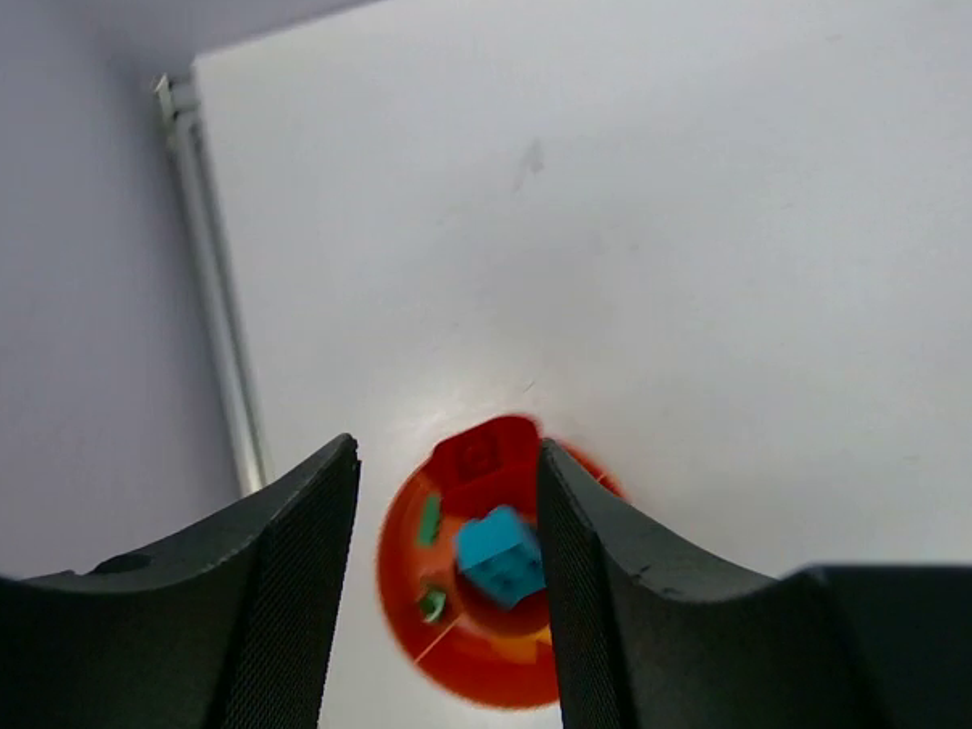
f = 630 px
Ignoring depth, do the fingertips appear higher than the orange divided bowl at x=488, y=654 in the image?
Yes.

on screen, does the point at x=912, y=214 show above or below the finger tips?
In the shot, the point at x=912, y=214 is above the finger tips.

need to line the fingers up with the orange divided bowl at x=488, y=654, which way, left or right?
The orange divided bowl at x=488, y=654? right.

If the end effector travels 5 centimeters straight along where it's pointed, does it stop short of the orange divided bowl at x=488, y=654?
No.

